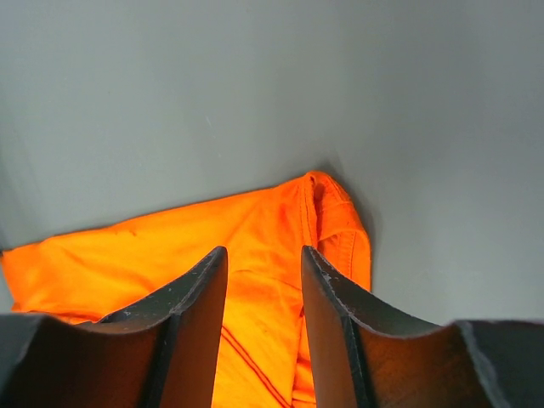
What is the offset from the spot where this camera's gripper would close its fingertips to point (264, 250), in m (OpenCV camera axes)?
(-0.002, 0.012, 0.100)

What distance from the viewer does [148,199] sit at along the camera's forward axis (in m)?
0.321

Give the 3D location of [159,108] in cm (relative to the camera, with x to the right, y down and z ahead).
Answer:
(-9.6, -8.4, 28.3)

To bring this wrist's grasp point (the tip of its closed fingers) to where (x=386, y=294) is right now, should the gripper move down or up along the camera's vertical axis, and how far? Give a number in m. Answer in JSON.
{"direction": "down", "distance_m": 0.037}

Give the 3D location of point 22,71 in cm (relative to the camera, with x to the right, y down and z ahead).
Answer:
(-29.0, -15.7, 38.2)

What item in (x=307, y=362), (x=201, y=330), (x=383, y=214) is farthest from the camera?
(x=307, y=362)

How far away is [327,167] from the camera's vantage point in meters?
0.217

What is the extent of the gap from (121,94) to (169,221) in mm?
124

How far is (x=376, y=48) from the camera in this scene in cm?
18.4

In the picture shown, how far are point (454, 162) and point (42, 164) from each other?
45.1cm

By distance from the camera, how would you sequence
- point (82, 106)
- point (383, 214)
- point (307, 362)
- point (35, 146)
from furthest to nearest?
1. point (35, 146)
2. point (82, 106)
3. point (307, 362)
4. point (383, 214)

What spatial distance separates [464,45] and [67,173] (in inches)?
15.96

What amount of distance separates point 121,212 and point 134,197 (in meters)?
0.033

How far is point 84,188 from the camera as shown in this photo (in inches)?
14.76

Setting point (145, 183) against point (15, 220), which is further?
point (15, 220)

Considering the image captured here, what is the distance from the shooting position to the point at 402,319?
7.3cm

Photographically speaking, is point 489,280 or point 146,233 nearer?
point 489,280

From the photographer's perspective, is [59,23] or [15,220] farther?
[15,220]

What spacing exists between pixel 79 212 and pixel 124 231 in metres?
0.091

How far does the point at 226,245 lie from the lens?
0.271 meters

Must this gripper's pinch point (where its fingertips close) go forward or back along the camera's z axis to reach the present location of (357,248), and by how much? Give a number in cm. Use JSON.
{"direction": "forward", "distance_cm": 6.3}

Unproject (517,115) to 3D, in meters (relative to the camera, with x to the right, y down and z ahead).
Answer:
(0.119, -0.044, 0.159)

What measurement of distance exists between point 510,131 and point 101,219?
1.238 ft

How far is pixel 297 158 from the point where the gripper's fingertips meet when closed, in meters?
0.096

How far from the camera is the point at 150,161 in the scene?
1.001 ft

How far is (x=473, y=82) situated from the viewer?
165mm

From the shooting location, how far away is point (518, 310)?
18.0 cm
